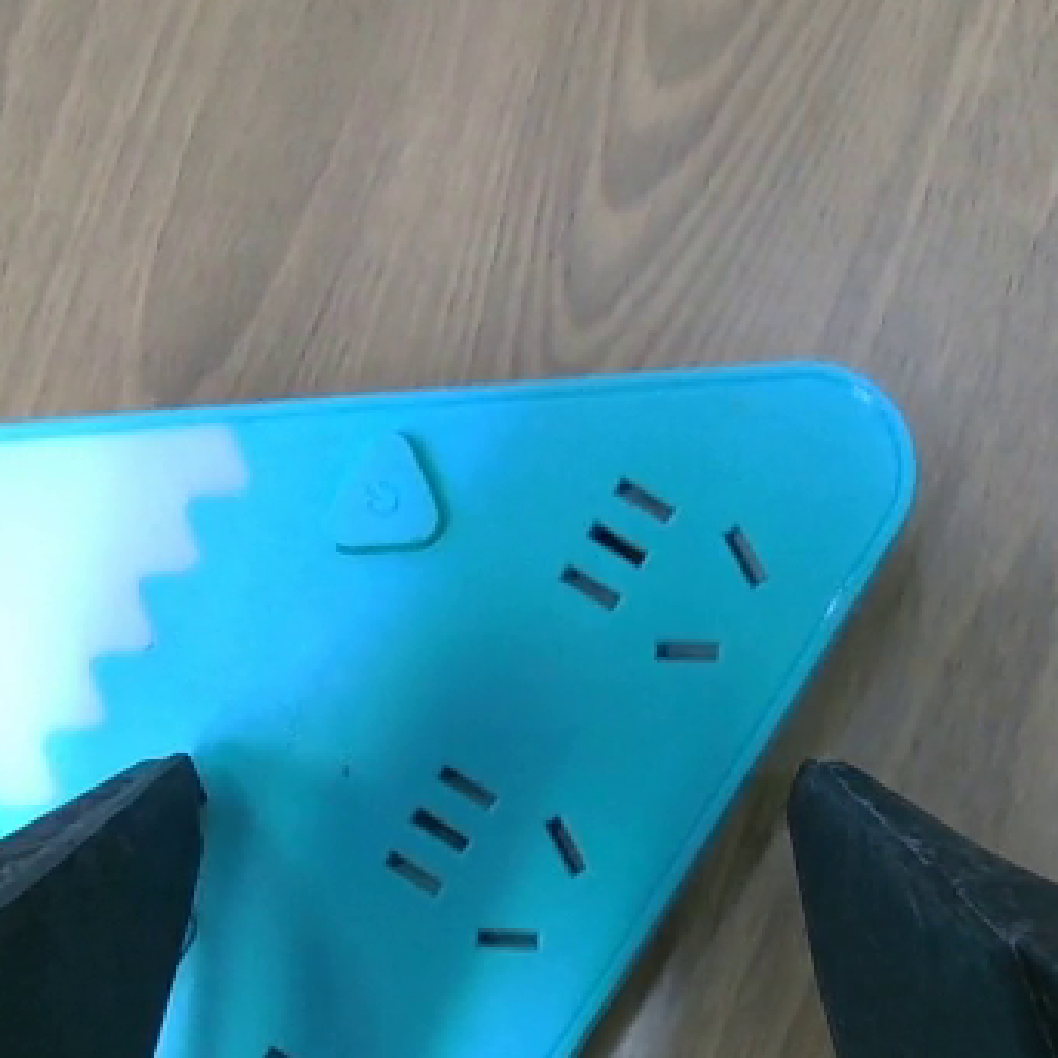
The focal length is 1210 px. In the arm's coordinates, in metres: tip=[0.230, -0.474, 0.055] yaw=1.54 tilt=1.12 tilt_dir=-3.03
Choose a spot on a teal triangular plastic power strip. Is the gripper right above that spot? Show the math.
Teal triangular plastic power strip: at (476, 646)
Where the gripper would land: (495, 781)
Error right in the image ≈ 0.001 m
Error up in the image ≈ 0.016 m
Image right, in the arm's axes = (cos(yaw), sin(yaw)) = (cos(1.54), sin(1.54)) = (0.031, 1.000)
Image up, in the arm's axes = (-sin(yaw), cos(yaw)) = (-1.000, 0.031)
Move = error right × image right + error up × image up = 0.001 × (0.031, 1.000) + 0.016 × (-1.000, 0.031) = (-0.016, 0.001) m
New position = tip + move = (0.230, -0.474) + (-0.016, 0.001) = (0.214, -0.473) m
Length of the move = √((-0.016)² + 0.001²) = 0.016 m
Lined up (within 0.02 m)? 0.016 < 0.02, so yes
